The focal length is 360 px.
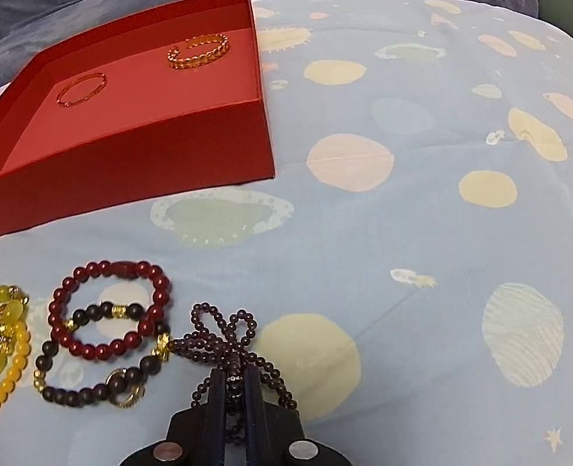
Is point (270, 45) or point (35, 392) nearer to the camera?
point (35, 392)

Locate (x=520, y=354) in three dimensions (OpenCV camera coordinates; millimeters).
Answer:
(102, 45, 124)

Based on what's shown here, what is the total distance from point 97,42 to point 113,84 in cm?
7.5

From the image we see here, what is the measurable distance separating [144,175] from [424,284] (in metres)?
0.146

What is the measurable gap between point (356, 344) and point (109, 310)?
0.364 ft

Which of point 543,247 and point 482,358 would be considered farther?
point 543,247

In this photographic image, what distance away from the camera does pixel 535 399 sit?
0.112m

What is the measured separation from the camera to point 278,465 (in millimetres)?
70

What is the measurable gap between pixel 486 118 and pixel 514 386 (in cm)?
18.0

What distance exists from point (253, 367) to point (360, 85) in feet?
0.697

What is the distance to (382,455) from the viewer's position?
10.8 cm

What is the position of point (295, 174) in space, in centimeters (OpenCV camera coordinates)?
(0.5, -3.2, 19.4)

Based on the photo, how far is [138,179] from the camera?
0.179 metres

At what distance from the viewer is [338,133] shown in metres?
0.213

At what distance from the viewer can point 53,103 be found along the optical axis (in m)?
0.302

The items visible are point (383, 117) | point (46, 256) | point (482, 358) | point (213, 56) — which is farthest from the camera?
point (213, 56)

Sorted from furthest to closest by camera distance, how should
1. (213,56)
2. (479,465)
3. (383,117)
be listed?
(213,56) > (383,117) > (479,465)

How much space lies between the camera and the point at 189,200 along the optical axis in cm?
18.9

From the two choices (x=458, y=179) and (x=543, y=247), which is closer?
(x=543, y=247)

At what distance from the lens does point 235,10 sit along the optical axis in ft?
1.035

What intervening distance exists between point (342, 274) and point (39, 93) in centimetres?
36.8

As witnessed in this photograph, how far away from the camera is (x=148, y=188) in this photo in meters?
0.185

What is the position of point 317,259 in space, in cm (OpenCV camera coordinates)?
(1.4, 1.2, 16.0)
